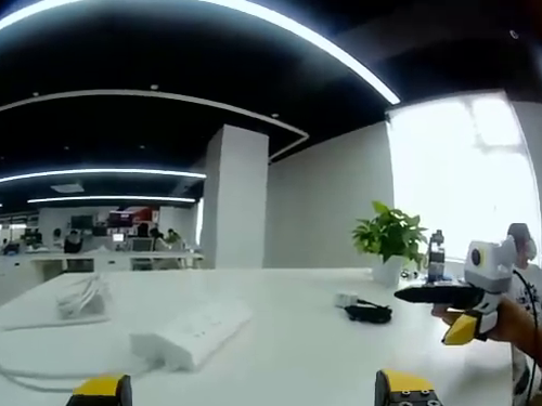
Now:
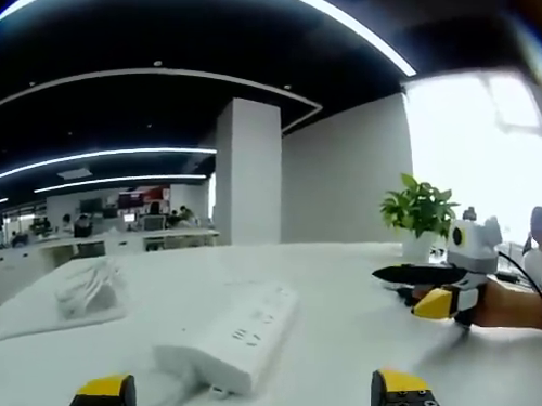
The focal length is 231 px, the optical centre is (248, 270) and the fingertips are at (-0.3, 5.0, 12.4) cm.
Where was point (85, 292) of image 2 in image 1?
[80, 299]
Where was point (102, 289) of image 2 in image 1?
[94, 298]
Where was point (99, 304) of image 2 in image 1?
[89, 309]
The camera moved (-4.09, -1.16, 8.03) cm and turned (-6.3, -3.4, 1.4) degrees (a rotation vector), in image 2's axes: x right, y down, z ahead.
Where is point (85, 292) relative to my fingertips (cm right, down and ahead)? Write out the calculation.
Match in image 1: (80, 299)
Lens distortion: too large to triangulate
Depth by eye ≈ 26.0 cm
Right of the camera ≈ -22.6 cm
Down from the camera ≈ 3.0 cm
From the fingertips = (right, down, depth) − fingertips = (-22.6, 3.0, 26.0) − (-0.3, 5.0, 12.4) = (-22.3, -2.0, 13.6) cm
If I closed now, would that point be between the fingertips? no
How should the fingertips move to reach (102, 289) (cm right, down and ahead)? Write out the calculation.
Match in image 1: (94, 298)
Lens distortion: too large to triangulate
Depth by eye ≈ 28.1 cm
Right of the camera ≈ -20.8 cm
Down from the camera ≈ 2.7 cm
From the fingertips = (right, down, depth) − fingertips = (-20.8, 2.7, 28.1) − (-0.3, 5.0, 12.4) = (-20.5, -2.3, 15.7) cm
If I closed now, would that point be between the fingertips? no
